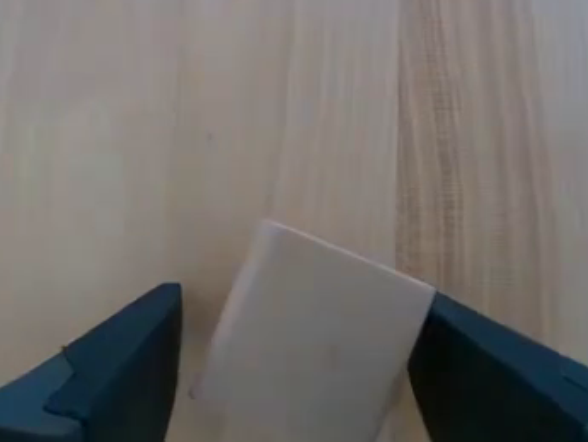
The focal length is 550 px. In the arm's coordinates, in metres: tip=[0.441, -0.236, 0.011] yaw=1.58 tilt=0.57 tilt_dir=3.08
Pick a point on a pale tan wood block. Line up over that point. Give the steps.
Pale tan wood block: at (309, 348)
Going straight down, the gripper lands at: (287, 316)
Error right in the image ≈ 0.002 m
Error up in the image ≈ -0.006 m
Image right, in the arm's axes = (cos(yaw), sin(yaw)) = (cos(1.58), sin(1.58)) = (-0.009, 1.000)
Image up, in the arm's axes = (-sin(yaw), cos(yaw)) = (-1.000, -0.009)
Move = error right · image right + error up · image up = 0.002 · (-0.009, 1.000) + (-0.006) · (-1.000, -0.009) = (0.006, 0.002) m
Goal = tip + move = (0.441, -0.236) + (0.006, 0.002) = (0.447, -0.234) m
Length of the move = √(0.006² + 0.002²) = 0.006 m
Lined up to begin with (within 0.02 m)? 0.006 < 0.02, so yes
